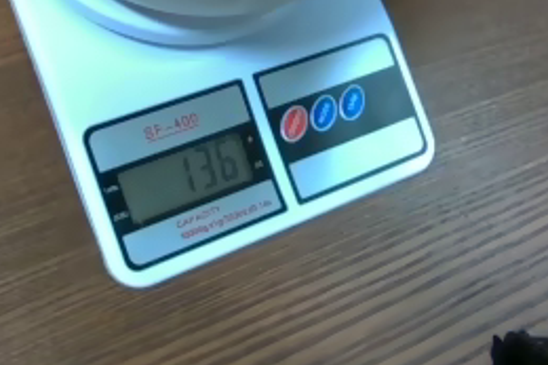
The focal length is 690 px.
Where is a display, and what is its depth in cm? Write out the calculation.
Position in the image: (165, 184)
Edges: (126, 200), (246, 152)
Apparent size = sqrt((246 - 126)^2 + (200 - 152)^2) = 129 px
Real size: about 5.1 cm
Distance = focal length * real size / apparent size = 690 * 5.1 / 129 = 27.3 cm
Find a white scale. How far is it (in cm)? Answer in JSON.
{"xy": [241, 121], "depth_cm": 27.1}
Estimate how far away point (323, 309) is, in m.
0.28
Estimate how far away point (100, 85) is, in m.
0.26
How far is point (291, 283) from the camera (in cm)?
28.0
